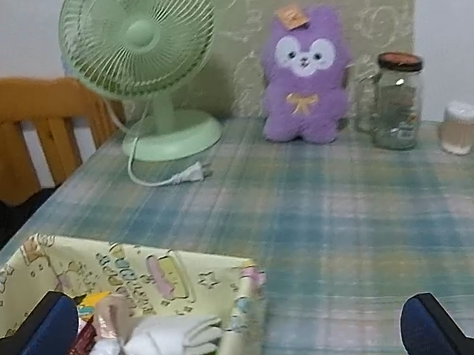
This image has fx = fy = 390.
> How far back from the lens is the purple plush toy at (x=306, y=58), in meters? Return JSON.
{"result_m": 0.574}
> Can you estimate how wide the purple plush toy at (x=306, y=58) actually is, in meters? Return JSON.
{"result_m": 0.125}
> Quick check: how far is the green fan at (x=137, y=16) from the purple plush toy at (x=306, y=58), in meters? Return JSON.
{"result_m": 0.262}
